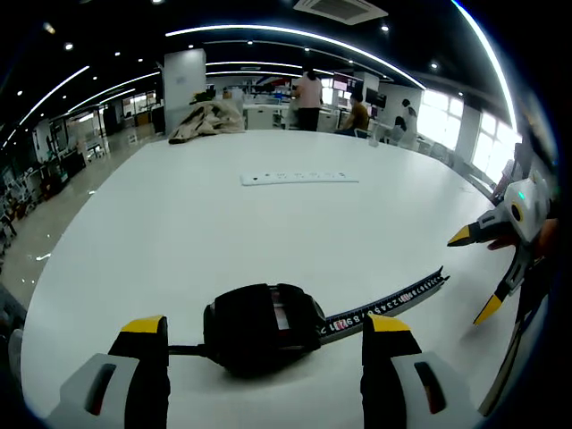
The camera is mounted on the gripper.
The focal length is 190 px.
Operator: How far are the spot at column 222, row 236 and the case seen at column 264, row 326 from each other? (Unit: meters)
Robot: 0.190
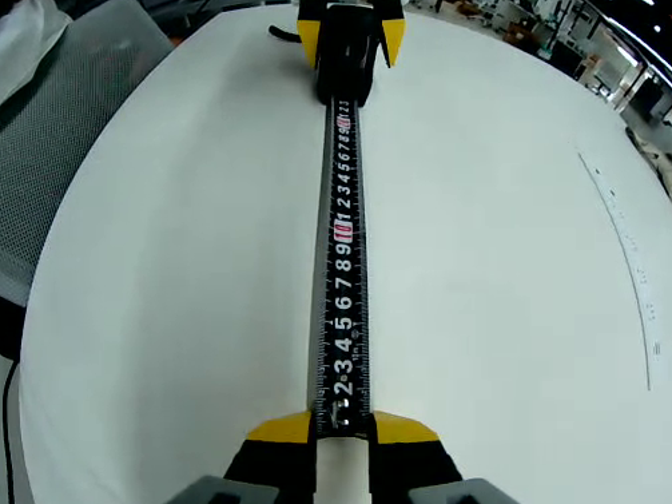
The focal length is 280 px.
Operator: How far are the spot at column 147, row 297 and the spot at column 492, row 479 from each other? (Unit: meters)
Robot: 0.228
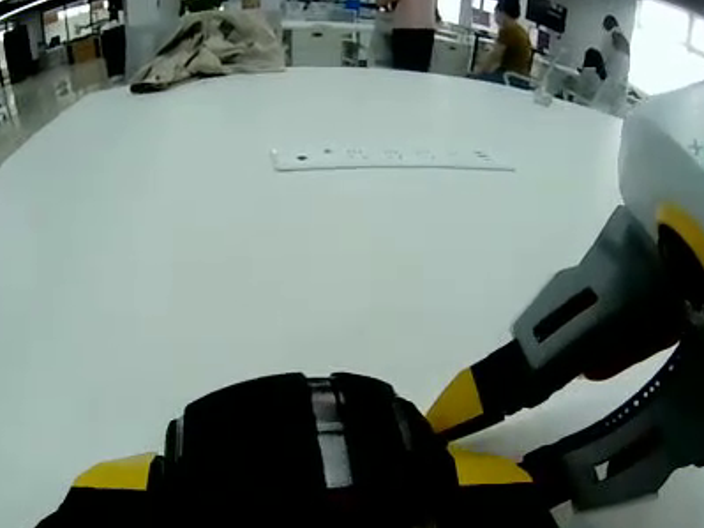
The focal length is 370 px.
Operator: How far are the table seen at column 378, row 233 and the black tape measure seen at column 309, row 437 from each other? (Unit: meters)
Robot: 0.227
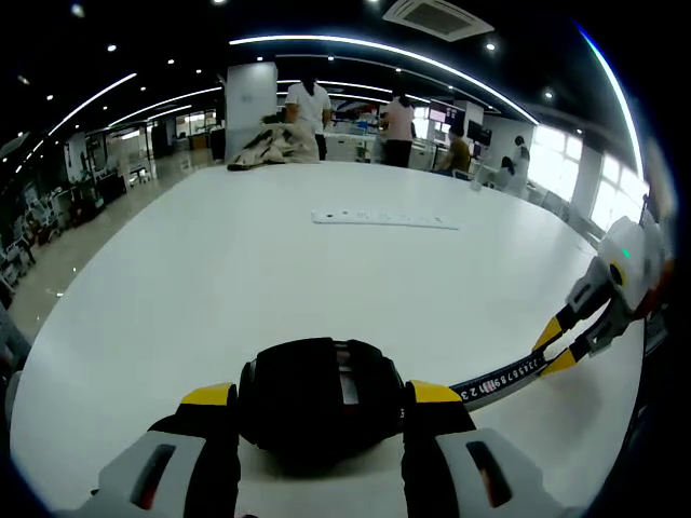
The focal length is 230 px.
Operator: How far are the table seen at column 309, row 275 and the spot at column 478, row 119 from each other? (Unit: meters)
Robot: 7.485
